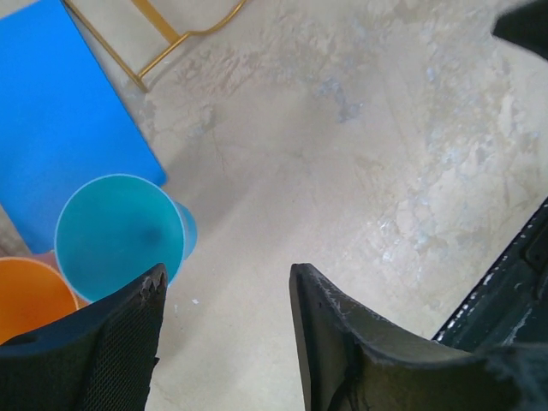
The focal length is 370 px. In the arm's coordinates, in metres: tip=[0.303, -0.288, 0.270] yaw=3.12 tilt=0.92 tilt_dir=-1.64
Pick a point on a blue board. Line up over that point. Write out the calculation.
Blue board: pixel (14, 83)
Spot straight below the gripper: (229, 251)
Gap right in the image ≈ -0.224 m
Gap up in the image ≈ 0.169 m
Image right, in the arm's axes = (cos(yaw), sin(yaw)) = (cos(3.12), sin(3.12)) = (-1.000, 0.022)
Image up, in the arm's axes = (-sin(yaw), cos(yaw)) = (-0.022, -1.000)
Move = gap right × image right + gap up × image up = -0.224 × (-1.000, 0.022) + 0.169 × (-0.022, -1.000) = (0.220, -0.174) m
Target = tip + move = (0.303, -0.288) + (0.220, -0.174) = (0.523, -0.462) m
Length of the move = √(0.220² + (-0.174)²) = 0.280 m
Lined up before moving (within 0.02 m)? 0.280 ≥ 0.02, so no
